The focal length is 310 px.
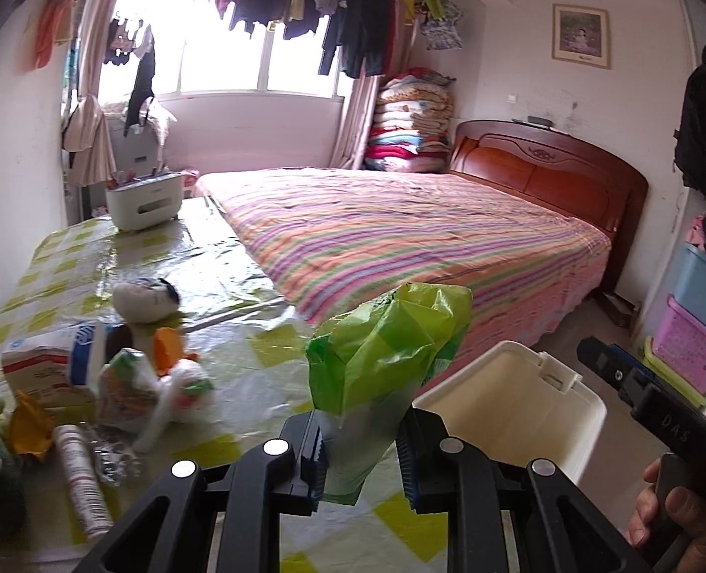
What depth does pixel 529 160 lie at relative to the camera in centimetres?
191.3

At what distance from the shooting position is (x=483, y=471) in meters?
0.059

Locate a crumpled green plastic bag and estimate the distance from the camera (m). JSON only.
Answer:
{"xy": [387, 350], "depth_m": 0.079}

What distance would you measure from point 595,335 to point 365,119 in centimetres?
262.9

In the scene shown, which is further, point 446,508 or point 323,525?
point 323,525

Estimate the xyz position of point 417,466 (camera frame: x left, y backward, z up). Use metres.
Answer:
(-0.016, -0.066, -0.045)

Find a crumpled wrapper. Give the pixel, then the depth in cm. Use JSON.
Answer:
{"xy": [128, 391], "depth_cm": 17.4}

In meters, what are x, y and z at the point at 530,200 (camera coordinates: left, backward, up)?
(-1.281, -1.895, 0.651)

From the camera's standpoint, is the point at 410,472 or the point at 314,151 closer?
the point at 410,472

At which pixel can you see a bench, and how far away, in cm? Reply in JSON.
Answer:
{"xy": [243, 322], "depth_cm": 34.5}

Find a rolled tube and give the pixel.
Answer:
(80, 477)

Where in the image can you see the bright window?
[243,58]

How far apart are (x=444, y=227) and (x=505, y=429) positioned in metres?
0.569

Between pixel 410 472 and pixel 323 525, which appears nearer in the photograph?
pixel 410 472

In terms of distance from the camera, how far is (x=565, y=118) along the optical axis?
63.01 inches

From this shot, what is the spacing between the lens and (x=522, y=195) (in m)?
1.952

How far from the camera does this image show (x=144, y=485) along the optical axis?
0.148 meters

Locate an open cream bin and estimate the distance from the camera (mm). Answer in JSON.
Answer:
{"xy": [523, 400], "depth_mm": 337}

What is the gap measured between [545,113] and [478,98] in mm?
684

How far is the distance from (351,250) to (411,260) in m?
0.111

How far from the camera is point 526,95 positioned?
5.928ft

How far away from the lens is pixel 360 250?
1.841ft

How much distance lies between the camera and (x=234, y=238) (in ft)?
1.912
